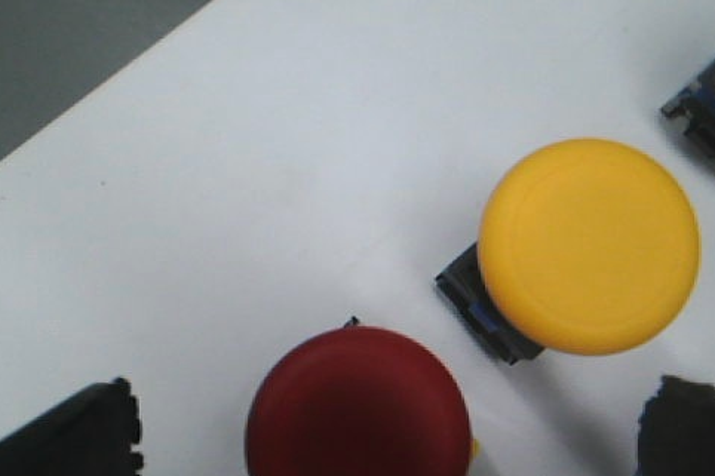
from the camera's view, the red button at (358, 436) is, relative to the yellow button at (589, 233), on the left.
Vertical direction in the photo, the red button at (358, 436) to the yellow button at (589, 233): up.
